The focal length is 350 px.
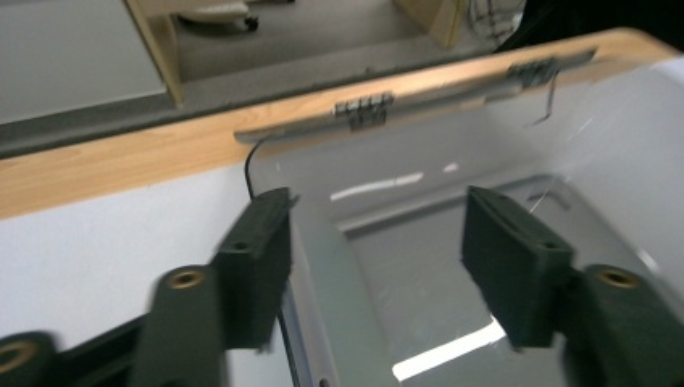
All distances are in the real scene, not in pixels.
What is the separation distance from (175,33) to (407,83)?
167.0 cm

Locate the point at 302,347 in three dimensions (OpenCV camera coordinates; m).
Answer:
(-0.012, 0.047, 0.106)

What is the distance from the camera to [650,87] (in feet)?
0.655

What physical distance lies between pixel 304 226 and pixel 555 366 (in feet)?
0.549

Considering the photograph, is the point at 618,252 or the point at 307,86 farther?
the point at 307,86

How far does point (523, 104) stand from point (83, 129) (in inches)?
54.76

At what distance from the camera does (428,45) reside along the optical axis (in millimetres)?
1571

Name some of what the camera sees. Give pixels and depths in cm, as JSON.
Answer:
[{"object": "box wall", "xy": [323, 273], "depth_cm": 22.4}]

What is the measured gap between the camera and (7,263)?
0.231 metres

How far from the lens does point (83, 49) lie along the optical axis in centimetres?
104.6

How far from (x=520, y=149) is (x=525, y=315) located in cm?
20.7

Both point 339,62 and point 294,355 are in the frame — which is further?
point 339,62

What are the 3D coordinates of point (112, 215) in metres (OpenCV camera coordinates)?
(-0.168, 0.016, 0.254)

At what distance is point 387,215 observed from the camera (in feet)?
0.821

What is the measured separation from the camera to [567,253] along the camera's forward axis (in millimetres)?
68

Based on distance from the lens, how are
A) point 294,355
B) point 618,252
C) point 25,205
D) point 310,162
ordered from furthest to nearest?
point 25,205 > point 618,252 > point 310,162 > point 294,355

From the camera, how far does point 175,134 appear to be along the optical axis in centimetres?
33.6

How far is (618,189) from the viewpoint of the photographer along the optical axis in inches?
10.36
